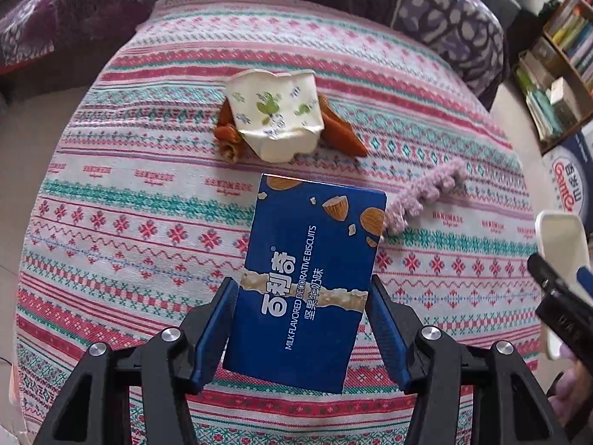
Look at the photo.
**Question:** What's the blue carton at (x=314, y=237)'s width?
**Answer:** about 2.0 inches

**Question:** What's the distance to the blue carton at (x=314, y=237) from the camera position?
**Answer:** about 4.2 inches

